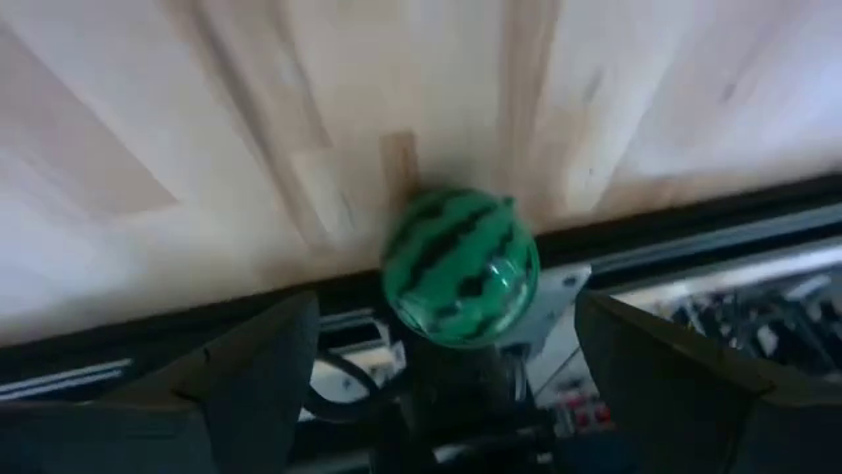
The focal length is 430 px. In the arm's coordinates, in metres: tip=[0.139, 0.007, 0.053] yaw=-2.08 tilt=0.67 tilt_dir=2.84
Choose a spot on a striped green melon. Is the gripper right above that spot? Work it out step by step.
Striped green melon: at (459, 267)
Where the gripper would land: (417, 124)
Error right in the picture ≈ 0.007 m
Error up in the picture ≈ -0.026 m
Picture right, in the arm's axes = (cos(yaw), sin(yaw)) = (cos(-2.08), sin(-2.08)) = (-0.487, -0.873)
Picture up, in the arm's axes = (-sin(yaw), cos(yaw)) = (0.873, -0.487)
Move = error right × picture right + error up × picture up = 0.007 × (-0.487, -0.873) + (-0.026) × (0.873, -0.487) = (-0.026, 0.007) m
Goal = tip + move = (0.139, 0.007) + (-0.026, 0.007) = (0.113, 0.014) m
Distance to move = √((-0.026)² + 0.007²) = 0.027 m
Lined up (within 0.02 m)? 0.027 ≥ 0.02, so no
